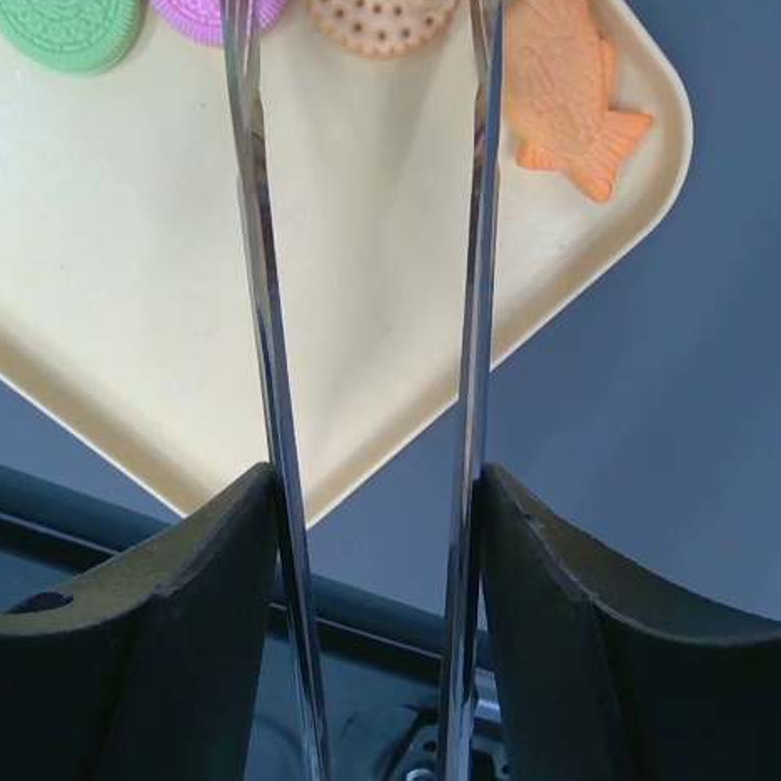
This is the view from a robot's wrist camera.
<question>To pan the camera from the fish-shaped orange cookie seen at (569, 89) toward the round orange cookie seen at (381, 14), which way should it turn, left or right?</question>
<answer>left</answer>
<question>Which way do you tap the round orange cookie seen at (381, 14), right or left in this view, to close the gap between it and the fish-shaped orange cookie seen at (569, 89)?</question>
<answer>right</answer>
